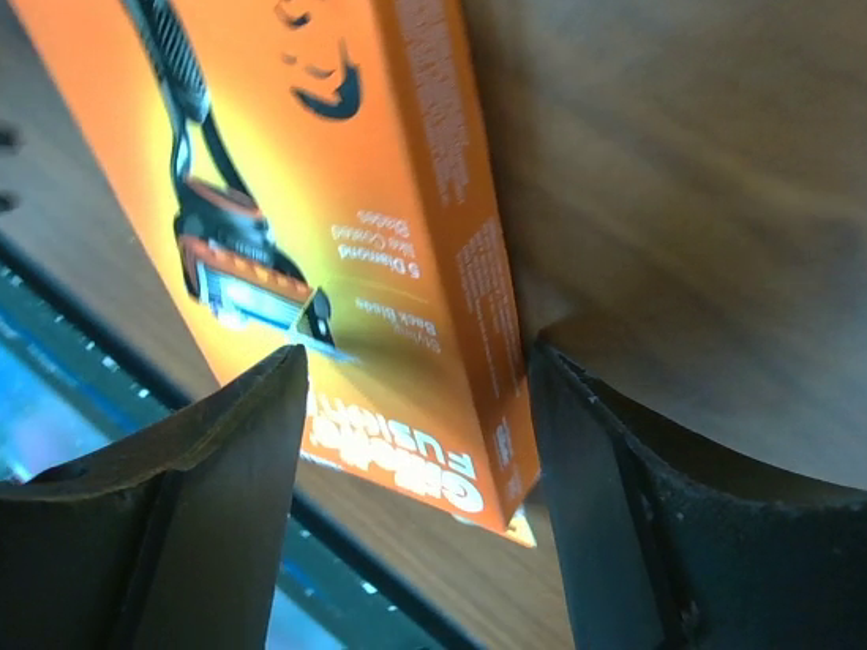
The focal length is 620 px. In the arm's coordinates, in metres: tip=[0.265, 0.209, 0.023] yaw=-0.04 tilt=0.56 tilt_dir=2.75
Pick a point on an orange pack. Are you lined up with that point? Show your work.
Orange pack: at (255, 51)
Spot straight below the gripper: (417, 355)
Offset right in the image ≈ -0.027 m
Offset up in the image ≈ 0.071 m
Image right, in the arm's axes = (cos(yaw), sin(yaw)) = (cos(-0.04), sin(-0.04)) = (0.999, -0.040)
Image up, in the arm's axes = (-sin(yaw), cos(yaw)) = (0.040, 0.999)
Move = offset right * image right + offset up * image up = -0.027 * (0.999, -0.040) + 0.071 * (0.040, 0.999) = (-0.024, 0.072) m
Goal = tip + move = (0.265, 0.209) + (-0.024, 0.072) = (0.241, 0.281) m
Length of the move = sqrt((-0.024)^2 + 0.072^2) = 0.076 m
Lined up (within 0.02 m)? 0.076 >= 0.02, so no
